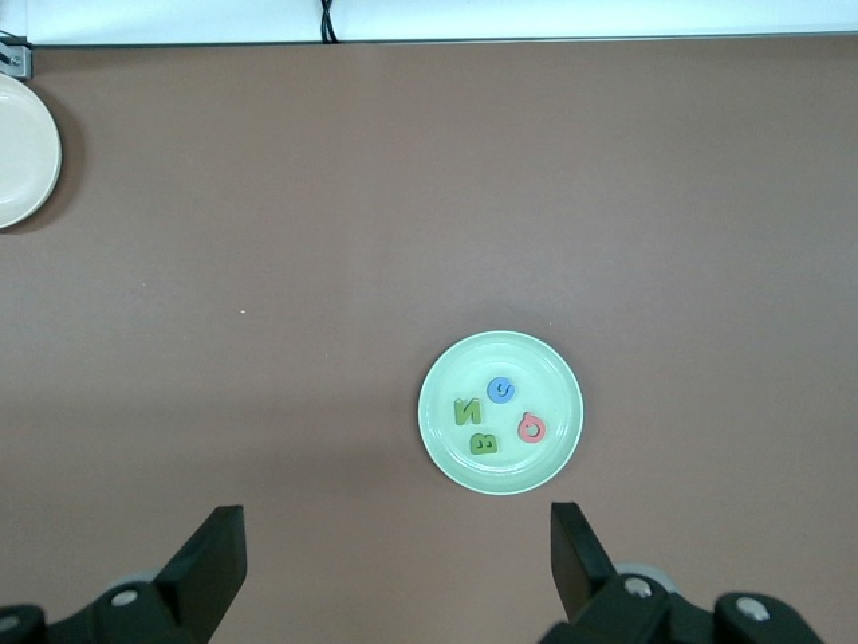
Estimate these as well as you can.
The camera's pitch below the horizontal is 88 deg.
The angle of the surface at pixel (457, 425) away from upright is 88 deg.
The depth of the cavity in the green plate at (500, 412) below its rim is 1.8 centimeters.
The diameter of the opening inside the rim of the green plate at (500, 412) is 18.6 centimeters.
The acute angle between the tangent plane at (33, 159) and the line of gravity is 88 deg.
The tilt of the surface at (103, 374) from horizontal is 0 deg.
